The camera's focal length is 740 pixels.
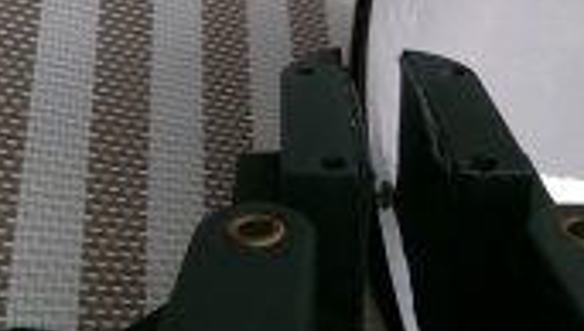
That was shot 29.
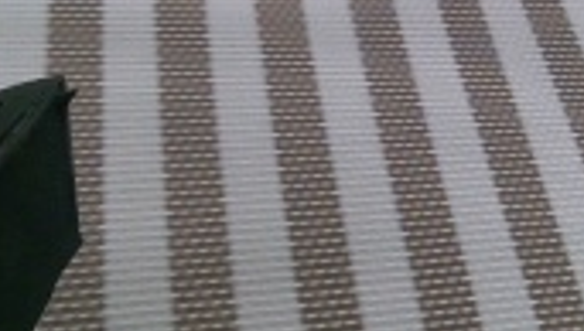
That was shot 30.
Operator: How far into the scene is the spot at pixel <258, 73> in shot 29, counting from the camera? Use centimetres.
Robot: 16.3 cm.
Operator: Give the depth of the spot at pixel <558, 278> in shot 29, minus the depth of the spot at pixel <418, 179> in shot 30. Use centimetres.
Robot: -9.0 cm.
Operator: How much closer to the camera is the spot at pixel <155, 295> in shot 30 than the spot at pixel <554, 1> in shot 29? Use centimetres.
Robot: 2.8 cm.
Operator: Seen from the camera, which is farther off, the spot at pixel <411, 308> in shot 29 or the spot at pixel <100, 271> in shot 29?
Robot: The spot at pixel <100, 271> in shot 29.
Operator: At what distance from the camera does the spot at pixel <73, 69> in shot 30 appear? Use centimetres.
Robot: 15.4 cm.
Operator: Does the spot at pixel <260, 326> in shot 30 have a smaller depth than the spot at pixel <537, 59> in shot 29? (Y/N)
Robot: Y.
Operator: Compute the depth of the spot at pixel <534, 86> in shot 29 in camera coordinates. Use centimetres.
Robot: 15.3 cm.
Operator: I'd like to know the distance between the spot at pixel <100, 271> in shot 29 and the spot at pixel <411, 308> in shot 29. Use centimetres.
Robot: 6.7 cm.
